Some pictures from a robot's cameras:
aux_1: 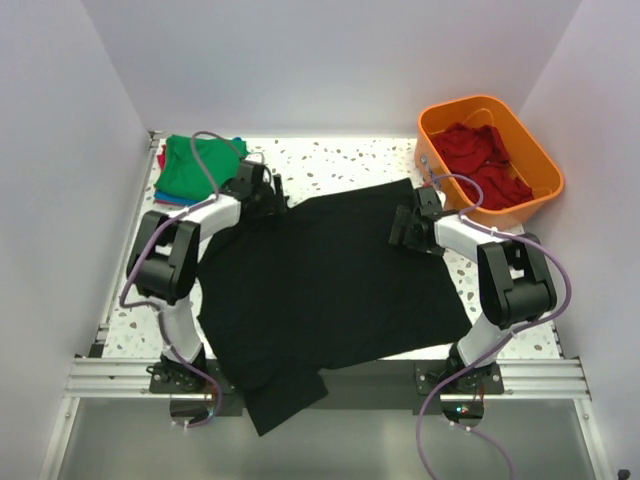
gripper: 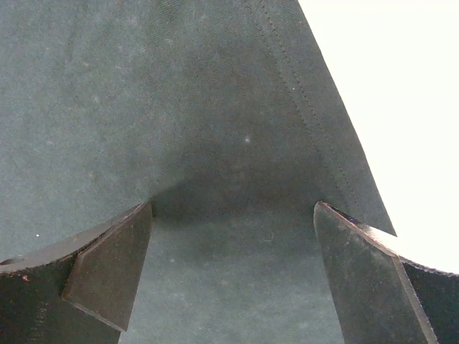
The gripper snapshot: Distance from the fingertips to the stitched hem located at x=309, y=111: 6 centimeters.
